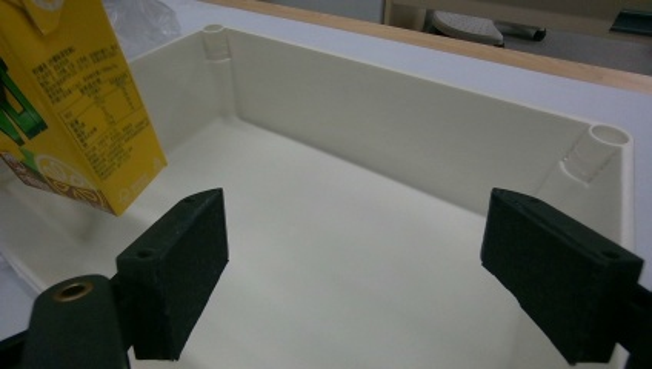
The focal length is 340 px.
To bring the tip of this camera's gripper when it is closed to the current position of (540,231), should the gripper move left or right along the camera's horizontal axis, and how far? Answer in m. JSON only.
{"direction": "right", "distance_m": 0.041}

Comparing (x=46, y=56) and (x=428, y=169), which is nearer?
(x=46, y=56)

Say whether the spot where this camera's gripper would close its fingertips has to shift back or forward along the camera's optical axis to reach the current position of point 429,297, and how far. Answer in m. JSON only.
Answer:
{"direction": "forward", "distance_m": 0.074}

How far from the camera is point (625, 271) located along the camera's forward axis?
0.062 meters

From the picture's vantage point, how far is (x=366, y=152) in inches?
10.07

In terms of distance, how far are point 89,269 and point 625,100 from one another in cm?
47.3

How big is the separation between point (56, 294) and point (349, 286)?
0.151 meters

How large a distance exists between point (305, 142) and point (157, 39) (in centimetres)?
18.2

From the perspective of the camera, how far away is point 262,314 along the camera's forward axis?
0.598ft

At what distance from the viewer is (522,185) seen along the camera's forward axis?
205 millimetres

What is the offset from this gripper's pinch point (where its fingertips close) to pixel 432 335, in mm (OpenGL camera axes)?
(47, -72, -59)

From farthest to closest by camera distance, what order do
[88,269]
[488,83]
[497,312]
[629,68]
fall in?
1. [629,68]
2. [488,83]
3. [88,269]
4. [497,312]

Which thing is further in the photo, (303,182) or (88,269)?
(303,182)

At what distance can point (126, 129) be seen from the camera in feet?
0.512

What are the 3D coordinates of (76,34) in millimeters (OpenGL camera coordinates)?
(-96, 57, -127)

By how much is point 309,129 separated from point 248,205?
82 mm

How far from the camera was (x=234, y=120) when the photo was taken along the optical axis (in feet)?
1.017

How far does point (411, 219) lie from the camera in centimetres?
22.7

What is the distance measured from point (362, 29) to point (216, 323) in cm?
45.4

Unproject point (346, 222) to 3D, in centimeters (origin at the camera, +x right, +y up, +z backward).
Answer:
(1.4, -2.6, -22.6)

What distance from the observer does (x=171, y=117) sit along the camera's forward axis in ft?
0.880

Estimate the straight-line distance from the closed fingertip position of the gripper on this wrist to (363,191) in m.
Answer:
0.134

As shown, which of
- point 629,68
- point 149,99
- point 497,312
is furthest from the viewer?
point 629,68

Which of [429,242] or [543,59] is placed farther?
[543,59]

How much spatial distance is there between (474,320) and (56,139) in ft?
0.706

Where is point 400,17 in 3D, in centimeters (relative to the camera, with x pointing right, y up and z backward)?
(34.9, 77.3, -154.6)

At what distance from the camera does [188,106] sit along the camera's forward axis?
0.913 feet
